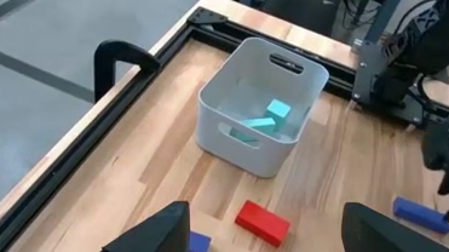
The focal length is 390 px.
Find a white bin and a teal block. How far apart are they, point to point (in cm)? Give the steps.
White bin: pixel (252, 81), depth ≈ 63.0 cm
Teal block: pixel (278, 109), depth ≈ 58.7 cm
Difference across the image ≈ 6.3 cm
Depth difference = 63.0 − 58.7 = 4.3 cm
Straight-line distance = √(difference across the image² + depth difference²) = √(6.3² + 4.3²) = 7.6 cm
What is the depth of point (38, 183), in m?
0.436
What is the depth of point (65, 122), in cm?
164.0
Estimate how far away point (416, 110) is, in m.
0.674
